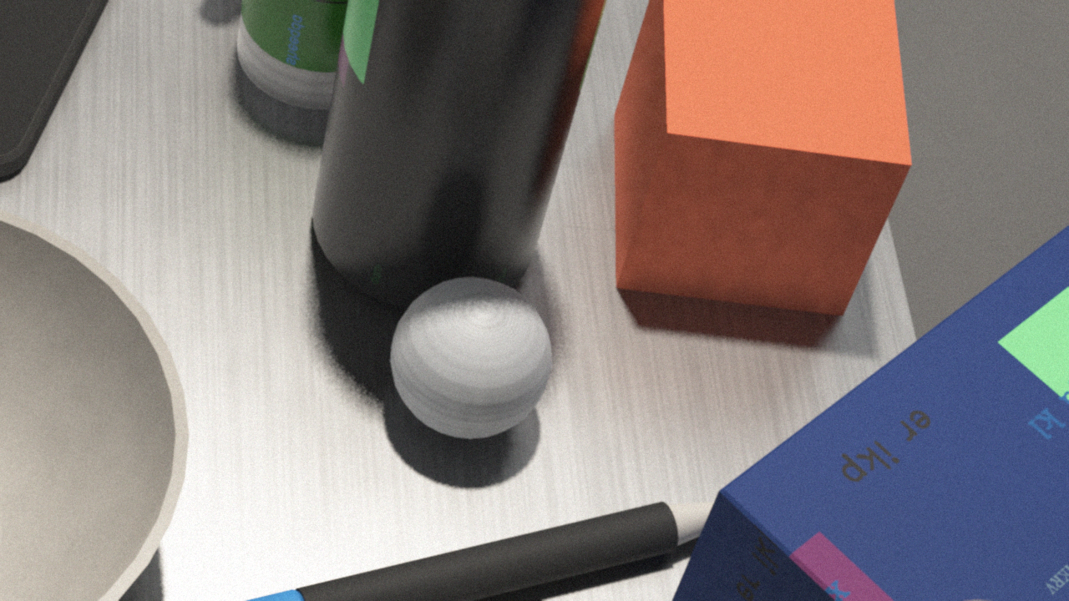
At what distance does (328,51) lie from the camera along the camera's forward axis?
26.16 inches

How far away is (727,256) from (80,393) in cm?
17.4

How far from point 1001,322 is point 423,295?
5.49 inches

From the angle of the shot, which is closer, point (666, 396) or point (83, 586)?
point (83, 586)

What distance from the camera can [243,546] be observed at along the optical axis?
1.945 feet

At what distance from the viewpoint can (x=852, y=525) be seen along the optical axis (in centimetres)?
54.5

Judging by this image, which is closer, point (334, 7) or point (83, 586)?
point (83, 586)

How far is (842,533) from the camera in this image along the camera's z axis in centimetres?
54.3

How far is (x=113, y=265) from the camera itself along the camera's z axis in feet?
2.090

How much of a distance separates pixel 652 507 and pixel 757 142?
0.310 feet

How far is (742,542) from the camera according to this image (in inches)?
21.58

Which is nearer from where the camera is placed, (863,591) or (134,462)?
(863,591)

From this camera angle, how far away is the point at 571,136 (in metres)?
0.693

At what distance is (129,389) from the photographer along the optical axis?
22.65 inches

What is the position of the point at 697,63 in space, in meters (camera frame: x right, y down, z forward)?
(0.041, -0.060, 0.631)

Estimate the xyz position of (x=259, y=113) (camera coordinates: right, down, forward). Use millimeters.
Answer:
(-75, -51, 678)

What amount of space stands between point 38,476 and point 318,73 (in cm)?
14.6
